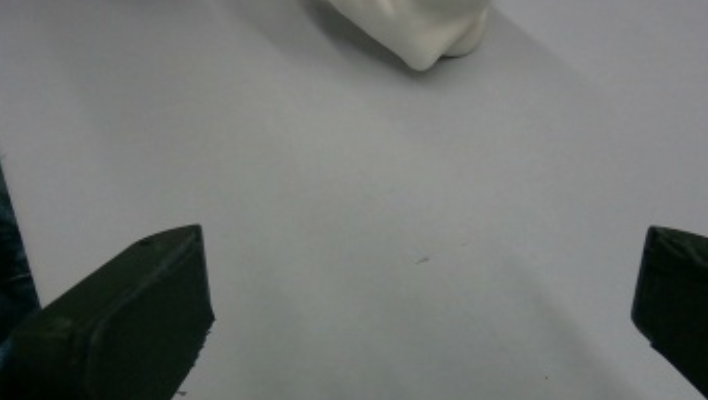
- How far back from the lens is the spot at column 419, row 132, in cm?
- The spot at column 419, row 132 sits about 21.4 centimeters away.
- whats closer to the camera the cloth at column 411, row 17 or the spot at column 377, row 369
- The spot at column 377, row 369 is closer.
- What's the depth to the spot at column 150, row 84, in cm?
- Close to 22.0 centimeters.
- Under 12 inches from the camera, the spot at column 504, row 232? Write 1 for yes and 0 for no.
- 1
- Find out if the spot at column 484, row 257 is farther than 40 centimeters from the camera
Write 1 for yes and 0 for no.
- 0
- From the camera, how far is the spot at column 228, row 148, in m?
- Roughly 0.198 meters.
